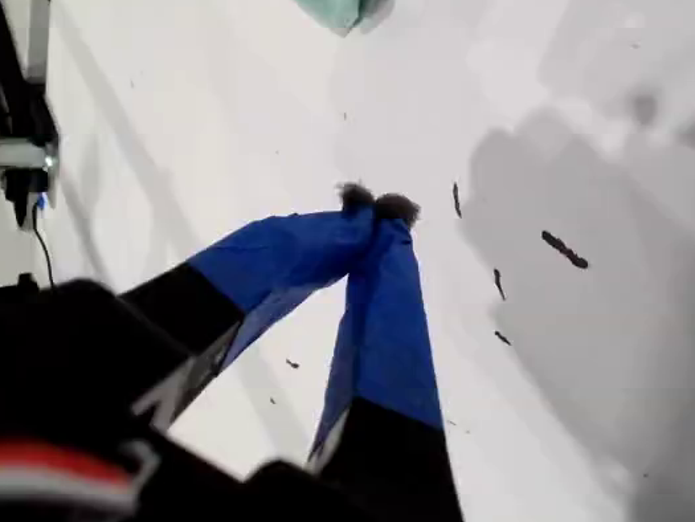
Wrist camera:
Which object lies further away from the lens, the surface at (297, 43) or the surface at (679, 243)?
the surface at (297, 43)
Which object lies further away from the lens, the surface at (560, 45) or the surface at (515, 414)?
the surface at (515, 414)
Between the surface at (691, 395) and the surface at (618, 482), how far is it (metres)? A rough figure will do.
around 0.03 m
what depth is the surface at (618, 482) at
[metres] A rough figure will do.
around 0.17 m
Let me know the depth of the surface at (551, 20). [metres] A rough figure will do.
around 0.17 m
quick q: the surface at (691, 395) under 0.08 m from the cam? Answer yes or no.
no
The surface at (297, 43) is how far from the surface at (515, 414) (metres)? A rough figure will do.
around 0.17 m
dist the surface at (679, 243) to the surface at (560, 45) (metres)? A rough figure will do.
around 0.06 m
